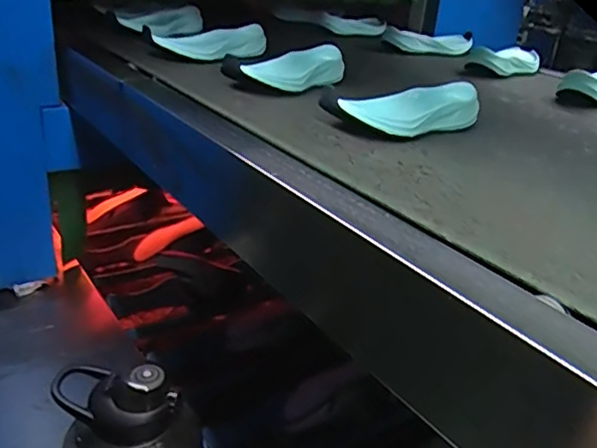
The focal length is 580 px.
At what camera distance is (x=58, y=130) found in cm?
97.5

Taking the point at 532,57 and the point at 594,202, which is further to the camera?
the point at 532,57

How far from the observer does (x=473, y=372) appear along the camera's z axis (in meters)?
0.632

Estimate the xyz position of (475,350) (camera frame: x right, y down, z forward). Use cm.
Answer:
(19.3, 13.8, 62.8)

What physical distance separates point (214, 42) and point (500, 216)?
0.591 meters

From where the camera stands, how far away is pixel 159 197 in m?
1.403

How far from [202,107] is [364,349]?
0.310 m

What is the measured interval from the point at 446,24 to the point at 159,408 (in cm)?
109.6

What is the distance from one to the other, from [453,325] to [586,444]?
0.181 meters

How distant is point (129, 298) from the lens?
1.151m

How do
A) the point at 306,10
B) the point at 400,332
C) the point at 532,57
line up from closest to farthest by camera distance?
1. the point at 400,332
2. the point at 532,57
3. the point at 306,10

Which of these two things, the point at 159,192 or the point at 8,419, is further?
the point at 159,192

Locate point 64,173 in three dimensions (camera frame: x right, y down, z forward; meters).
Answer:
(-0.384, -0.082, 0.978)

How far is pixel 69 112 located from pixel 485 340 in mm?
707

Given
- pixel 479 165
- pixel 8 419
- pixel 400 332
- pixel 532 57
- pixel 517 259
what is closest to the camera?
pixel 517 259

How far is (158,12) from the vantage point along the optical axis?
1038 mm

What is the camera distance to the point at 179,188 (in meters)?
0.775

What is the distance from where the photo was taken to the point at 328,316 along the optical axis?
63.4 centimetres

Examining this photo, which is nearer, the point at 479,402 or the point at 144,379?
the point at 144,379

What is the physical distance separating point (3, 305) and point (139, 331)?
238 mm

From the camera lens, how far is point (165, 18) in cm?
104.4

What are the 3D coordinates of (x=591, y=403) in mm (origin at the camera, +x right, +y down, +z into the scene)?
(308, 189, 602)

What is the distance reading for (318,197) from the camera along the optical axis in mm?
426
